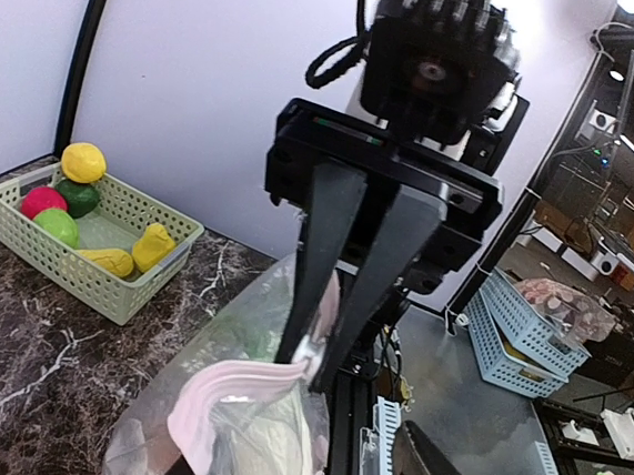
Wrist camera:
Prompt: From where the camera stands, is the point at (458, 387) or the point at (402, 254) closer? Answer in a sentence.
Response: The point at (402, 254) sits closer.

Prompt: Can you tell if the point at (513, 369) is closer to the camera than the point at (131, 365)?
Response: no

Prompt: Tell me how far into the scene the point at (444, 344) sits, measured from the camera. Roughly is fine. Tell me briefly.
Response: Estimated at 0.76 meters.

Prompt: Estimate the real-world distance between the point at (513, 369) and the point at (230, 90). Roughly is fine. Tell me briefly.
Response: About 0.80 meters.

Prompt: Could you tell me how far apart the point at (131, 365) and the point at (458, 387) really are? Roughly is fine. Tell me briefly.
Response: Roughly 0.57 meters in a straight line.

